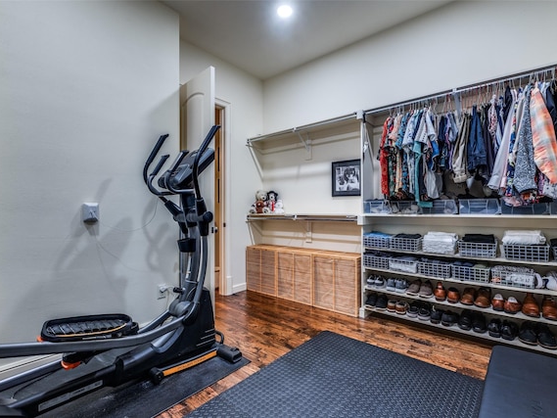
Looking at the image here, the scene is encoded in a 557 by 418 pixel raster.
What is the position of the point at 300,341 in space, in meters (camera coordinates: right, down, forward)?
(0.19, 1.12, 2.39)

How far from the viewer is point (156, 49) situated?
2.60m

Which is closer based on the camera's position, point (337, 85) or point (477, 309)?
point (477, 309)

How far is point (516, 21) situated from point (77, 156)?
372 centimetres

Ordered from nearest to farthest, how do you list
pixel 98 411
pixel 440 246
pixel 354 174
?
pixel 98 411
pixel 440 246
pixel 354 174

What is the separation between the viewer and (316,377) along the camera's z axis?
1867mm

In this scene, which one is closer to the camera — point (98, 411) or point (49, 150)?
point (98, 411)

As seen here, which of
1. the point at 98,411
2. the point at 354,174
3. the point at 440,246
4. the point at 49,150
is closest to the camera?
the point at 98,411

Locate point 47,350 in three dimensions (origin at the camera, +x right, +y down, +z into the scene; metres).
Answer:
(-1.09, 0.67, 1.35)

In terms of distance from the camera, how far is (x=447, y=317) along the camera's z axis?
2.44m

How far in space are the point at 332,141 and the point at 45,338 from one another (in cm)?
316

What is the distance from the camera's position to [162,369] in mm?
1874

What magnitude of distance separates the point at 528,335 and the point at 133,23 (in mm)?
4061

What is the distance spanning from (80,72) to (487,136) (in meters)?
3.17

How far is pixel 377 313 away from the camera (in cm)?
296

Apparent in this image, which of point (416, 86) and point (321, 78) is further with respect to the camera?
point (321, 78)

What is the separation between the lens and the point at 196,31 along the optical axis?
3.14 m

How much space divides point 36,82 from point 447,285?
3711 millimetres

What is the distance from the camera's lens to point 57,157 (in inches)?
80.3

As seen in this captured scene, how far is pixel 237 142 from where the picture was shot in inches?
153

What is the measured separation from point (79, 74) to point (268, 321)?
8.60ft

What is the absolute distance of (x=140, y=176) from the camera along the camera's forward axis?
8.17ft

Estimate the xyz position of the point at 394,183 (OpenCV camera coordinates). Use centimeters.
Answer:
(110, -24, 267)
